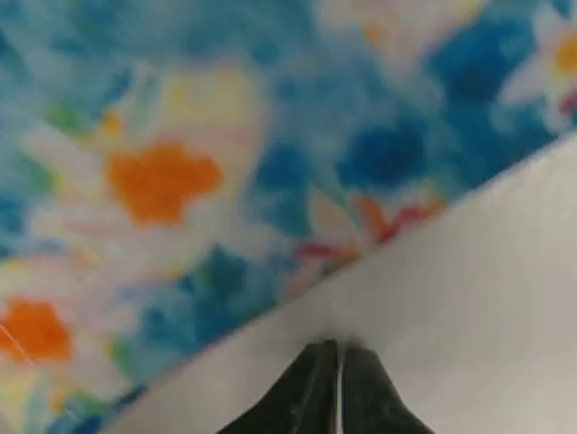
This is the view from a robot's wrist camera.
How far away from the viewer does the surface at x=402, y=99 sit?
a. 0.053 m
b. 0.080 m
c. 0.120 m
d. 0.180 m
c.
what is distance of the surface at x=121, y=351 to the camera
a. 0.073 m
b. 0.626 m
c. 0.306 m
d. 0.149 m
d.
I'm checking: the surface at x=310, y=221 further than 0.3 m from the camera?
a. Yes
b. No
b.
